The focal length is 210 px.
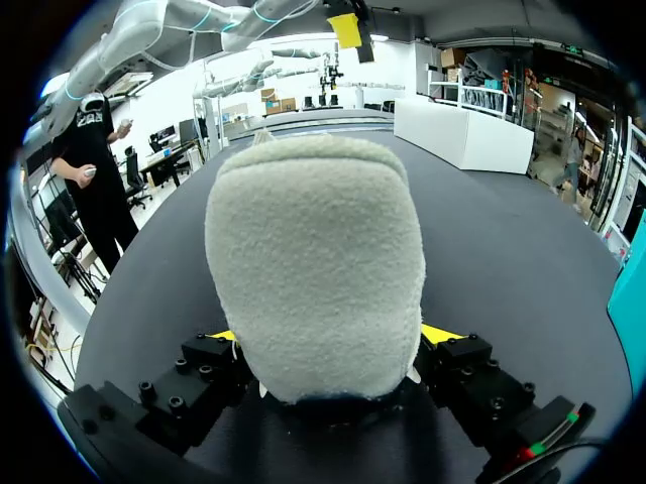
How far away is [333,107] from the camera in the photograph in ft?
9.911

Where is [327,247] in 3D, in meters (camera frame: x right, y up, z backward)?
(-0.003, 0.000, -0.052)

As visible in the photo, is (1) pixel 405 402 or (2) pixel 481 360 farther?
(1) pixel 405 402

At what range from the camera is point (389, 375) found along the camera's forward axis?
0.218 ft

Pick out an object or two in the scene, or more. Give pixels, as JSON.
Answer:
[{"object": "white lace-up sneaker", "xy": [314, 262]}]

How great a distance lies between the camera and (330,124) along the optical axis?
1.031 meters

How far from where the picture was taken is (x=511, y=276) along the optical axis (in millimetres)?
163

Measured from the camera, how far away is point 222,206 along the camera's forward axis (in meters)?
0.052

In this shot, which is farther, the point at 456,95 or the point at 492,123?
the point at 456,95

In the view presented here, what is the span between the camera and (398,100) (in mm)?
562

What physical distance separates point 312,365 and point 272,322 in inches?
0.76

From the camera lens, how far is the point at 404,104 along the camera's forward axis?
20.96 inches

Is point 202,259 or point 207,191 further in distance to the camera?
point 207,191

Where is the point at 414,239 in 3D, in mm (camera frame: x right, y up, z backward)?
(22, 3, -58)

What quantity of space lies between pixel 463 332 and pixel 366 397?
0.343 feet

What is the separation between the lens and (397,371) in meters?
0.067

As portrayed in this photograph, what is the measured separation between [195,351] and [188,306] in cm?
12.6

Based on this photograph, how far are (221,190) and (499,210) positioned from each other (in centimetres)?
36.2
